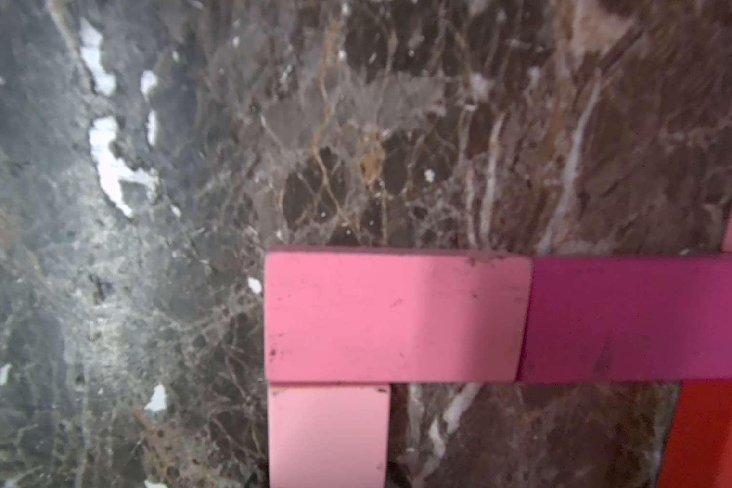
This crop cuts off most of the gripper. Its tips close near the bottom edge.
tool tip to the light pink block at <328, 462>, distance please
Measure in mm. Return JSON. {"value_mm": 18}
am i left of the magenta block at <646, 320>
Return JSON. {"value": true}
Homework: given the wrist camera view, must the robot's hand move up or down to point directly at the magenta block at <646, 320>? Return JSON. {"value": "up"}
